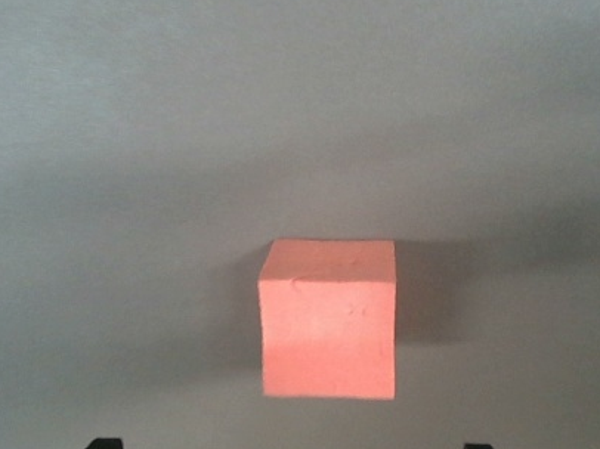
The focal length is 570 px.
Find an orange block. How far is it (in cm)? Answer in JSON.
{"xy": [325, 321], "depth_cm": 25.0}
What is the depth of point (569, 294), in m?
0.300
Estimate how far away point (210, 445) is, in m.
0.349
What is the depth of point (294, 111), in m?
0.277
